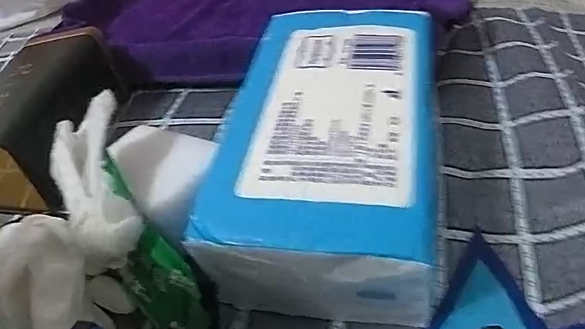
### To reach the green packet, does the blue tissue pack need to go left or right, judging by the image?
Left.

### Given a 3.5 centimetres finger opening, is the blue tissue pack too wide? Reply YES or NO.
YES.

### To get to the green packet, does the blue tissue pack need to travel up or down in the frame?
Down.

